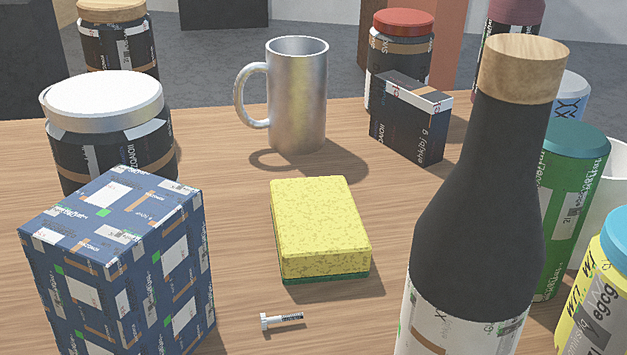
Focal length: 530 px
### How far away from the viewer does the surface at (44, 164) sit in centimeters? Digits only.
55.5

### the depth at the jar at pixel (399, 46) in centimeters? Digits only.
60.4

### camera to the box at pixel (124, 266) distance pls
(in centimeters) Digits only.
27.1

